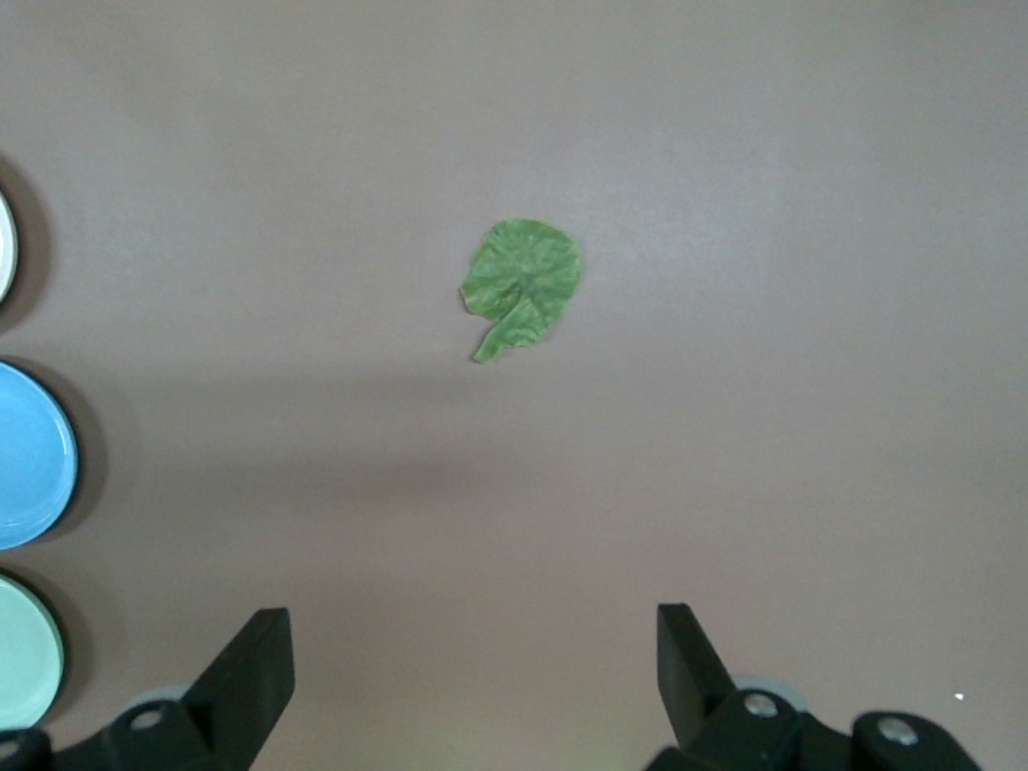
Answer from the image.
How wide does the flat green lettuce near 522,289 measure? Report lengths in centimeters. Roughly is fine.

I'd put it at 10 cm.

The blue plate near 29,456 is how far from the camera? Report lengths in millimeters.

Approximately 627 mm.

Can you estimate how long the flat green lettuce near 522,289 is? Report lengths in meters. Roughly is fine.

Around 0.15 m, longest side.

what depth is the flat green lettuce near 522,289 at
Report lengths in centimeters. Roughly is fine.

60 cm.

